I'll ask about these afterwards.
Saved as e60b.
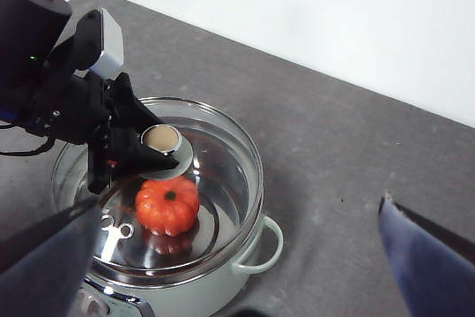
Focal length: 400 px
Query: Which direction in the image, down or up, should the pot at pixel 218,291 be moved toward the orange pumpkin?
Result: up
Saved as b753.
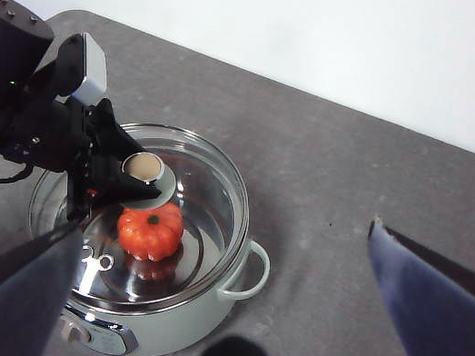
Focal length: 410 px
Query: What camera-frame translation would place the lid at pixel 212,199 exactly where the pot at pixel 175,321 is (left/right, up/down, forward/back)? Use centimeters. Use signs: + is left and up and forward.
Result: 3.1, -10.7, -13.4
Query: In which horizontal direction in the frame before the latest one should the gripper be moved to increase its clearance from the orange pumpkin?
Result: right
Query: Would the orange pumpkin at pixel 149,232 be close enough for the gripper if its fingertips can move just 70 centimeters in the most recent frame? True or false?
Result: true
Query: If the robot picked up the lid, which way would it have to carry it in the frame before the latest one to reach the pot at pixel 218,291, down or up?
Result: down
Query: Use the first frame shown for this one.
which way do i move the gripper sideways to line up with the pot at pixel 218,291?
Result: left
